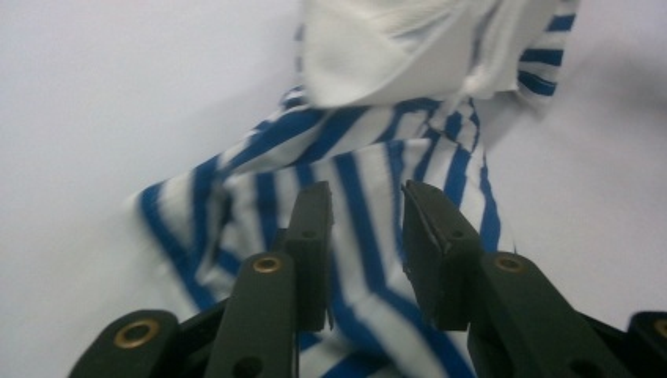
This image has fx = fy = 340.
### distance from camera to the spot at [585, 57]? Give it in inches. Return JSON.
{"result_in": 10.8}

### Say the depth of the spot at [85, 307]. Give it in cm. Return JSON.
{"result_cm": 13.0}

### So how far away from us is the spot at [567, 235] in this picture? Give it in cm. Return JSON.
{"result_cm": 17.4}

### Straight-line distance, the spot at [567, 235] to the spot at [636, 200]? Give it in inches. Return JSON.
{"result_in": 2.3}

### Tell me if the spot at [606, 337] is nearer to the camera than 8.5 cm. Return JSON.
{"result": true}

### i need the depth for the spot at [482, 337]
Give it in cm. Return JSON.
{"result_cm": 6.8}

